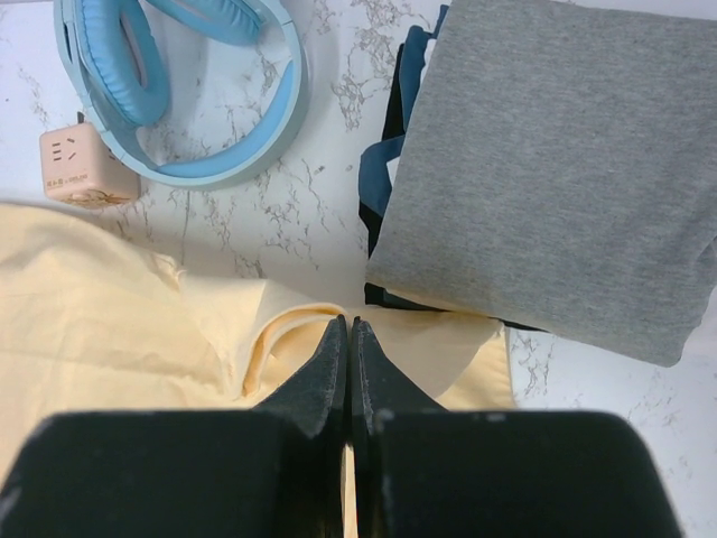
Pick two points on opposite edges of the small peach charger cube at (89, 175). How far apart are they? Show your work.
Physical size ≈ 7.8 cm
Edges: (79, 123), (96, 209)
Size in pixels = √((96 - 79)² + (209 - 123)²) = 88 px
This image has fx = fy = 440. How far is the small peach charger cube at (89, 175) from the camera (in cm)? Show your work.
Depth = focal length × physical size / size in pixels = 440 × 7.8 / 88 = 39.0 cm
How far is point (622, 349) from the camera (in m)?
0.237
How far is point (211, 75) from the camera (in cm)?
41.0
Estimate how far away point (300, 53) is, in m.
0.340
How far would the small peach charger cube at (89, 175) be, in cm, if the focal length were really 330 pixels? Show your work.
Depth = focal length × physical size / size in pixels = 330 × 7.8 / 88 = 29.2 cm
